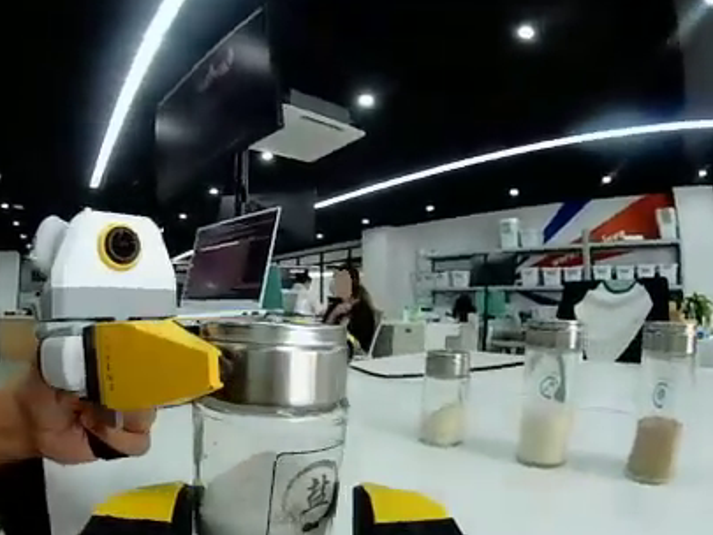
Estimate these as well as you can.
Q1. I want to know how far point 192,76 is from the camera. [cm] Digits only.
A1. 89.9

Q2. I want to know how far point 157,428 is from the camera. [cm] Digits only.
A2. 31.4

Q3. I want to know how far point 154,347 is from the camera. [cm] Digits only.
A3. 7.7

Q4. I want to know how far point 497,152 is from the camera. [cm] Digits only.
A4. 380.3

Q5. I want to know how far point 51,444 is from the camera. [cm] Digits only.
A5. 14.1

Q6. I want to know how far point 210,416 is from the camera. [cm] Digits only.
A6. 8.1

